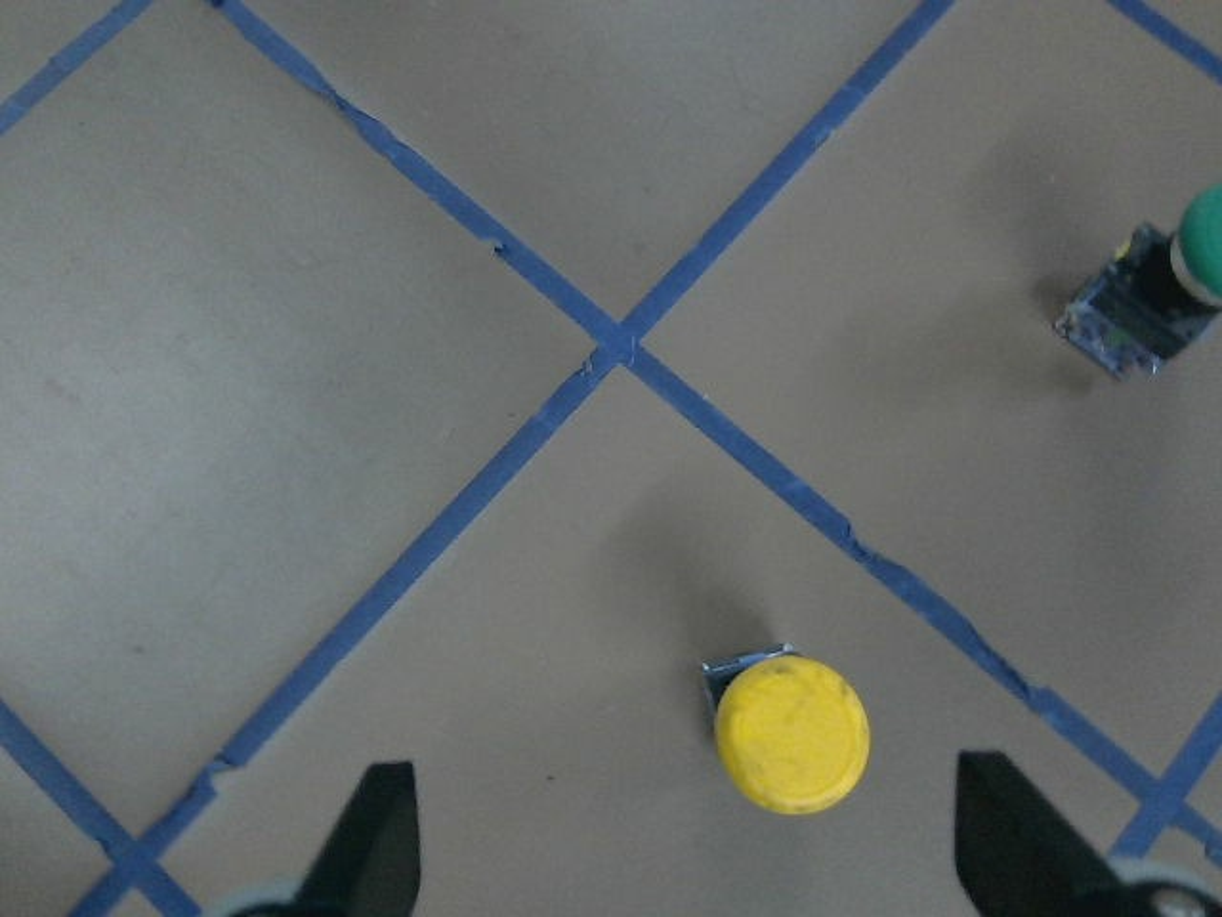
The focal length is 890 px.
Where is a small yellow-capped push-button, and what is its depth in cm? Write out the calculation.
Position in the image: (791, 717)
Endpoints: (793, 656), (793, 812)
Span in pixels = 812 - 656 = 156 px
Actual span ≈ 4.2 cm
Depth = focal length * actual span / span in pixels = 890 * 4.2 / 156 = 24.0 cm
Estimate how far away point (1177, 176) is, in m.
0.327
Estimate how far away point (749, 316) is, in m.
0.322
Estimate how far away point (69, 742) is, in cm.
30.3
